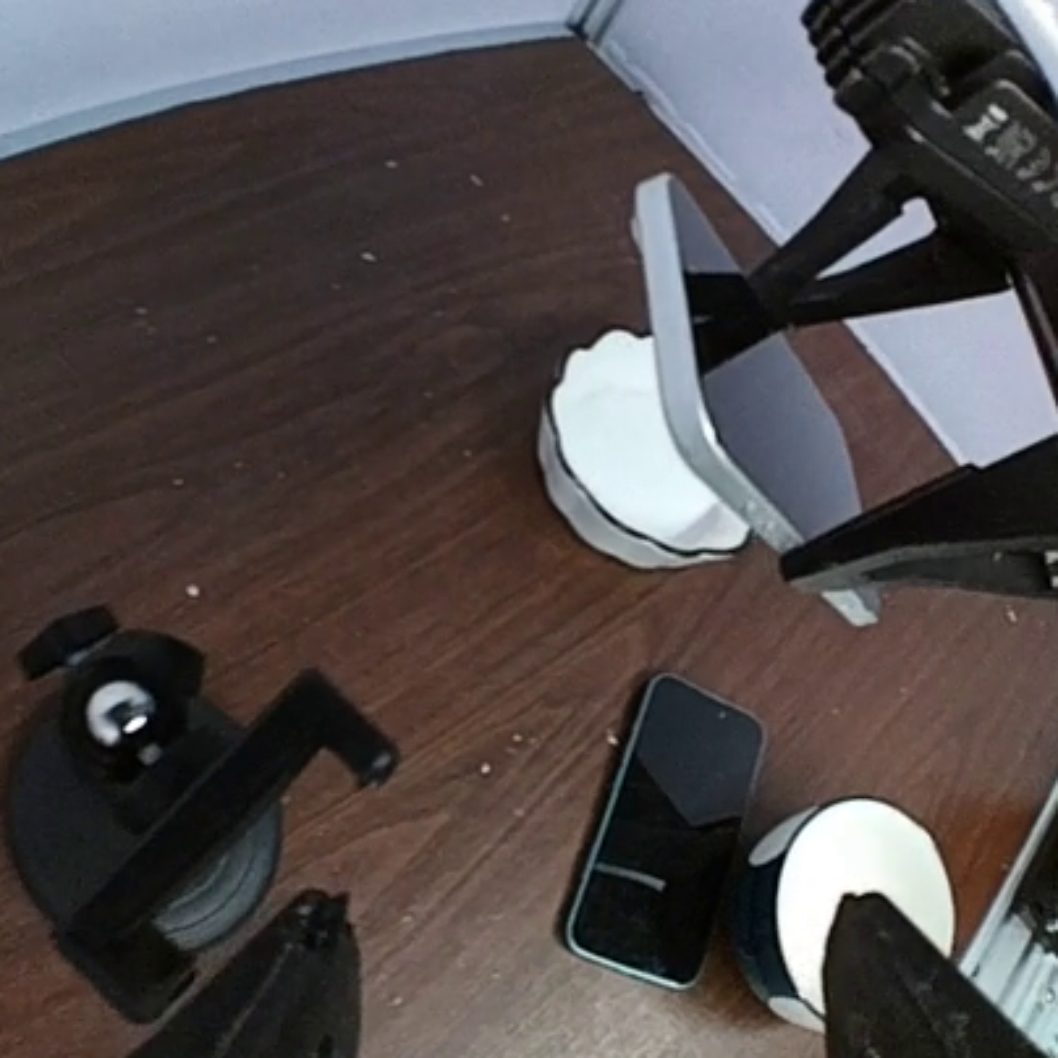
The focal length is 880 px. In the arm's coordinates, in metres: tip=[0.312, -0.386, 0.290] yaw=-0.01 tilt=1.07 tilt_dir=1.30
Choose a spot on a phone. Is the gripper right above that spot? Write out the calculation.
Phone: at (661, 852)
Spot straight below the gripper: (298, 966)
Offset right in the picture ≈ 0.160 m
Offset up in the picture ≈ 0.065 m
Picture right, in the arm's axes = (cos(yaw), sin(yaw)) = (cos(-0.01), sin(-0.01)) = (1.000, -0.010)
Picture up, in the arm's axes = (-sin(yaw), cos(yaw)) = (0.010, 1.000)
Move = offset right × picture right + offset up × picture up = 0.160 × (1.000, -0.010) + 0.065 × (0.010, 1.000) = (0.161, 0.063) m
New position = tip + move = (0.312, -0.386) + (0.161, 0.063) = (0.473, -0.323) m
Length of the move = √(0.161² + 0.063²) = 0.173 m
Lined up (within 0.02 m)? 0.173 ≥ 0.02, so no
